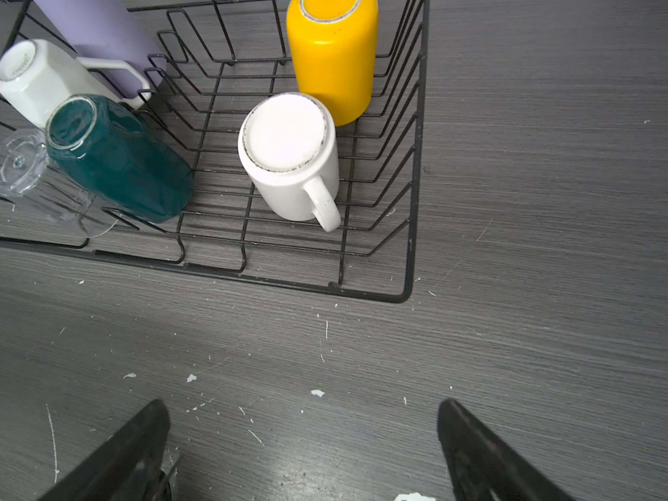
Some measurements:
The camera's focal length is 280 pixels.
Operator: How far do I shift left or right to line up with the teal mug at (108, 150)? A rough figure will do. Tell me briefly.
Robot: 16 cm to the left, roughly.
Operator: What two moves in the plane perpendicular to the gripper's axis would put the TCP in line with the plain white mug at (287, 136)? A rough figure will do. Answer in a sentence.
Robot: It's 2 cm to the left and 6 cm up.
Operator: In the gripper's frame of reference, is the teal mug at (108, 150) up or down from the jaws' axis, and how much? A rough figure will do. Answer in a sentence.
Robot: The TCP, moving up or down in gripper coordinates to center on the teal mug at (108, 150), needs to go 5 cm up.
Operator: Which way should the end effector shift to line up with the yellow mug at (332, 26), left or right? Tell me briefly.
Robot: right
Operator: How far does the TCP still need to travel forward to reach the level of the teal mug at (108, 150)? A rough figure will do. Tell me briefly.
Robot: Approx. 17 cm.
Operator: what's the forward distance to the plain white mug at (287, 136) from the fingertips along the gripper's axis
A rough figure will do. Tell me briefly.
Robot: 18 cm from the fingertips.
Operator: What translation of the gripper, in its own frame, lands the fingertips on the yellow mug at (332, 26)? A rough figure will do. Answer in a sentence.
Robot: In the gripper's frame, the offset from the fingertips to the yellow mug at (332, 26) is 2 cm to the right, 14 cm up and 21 cm forward.
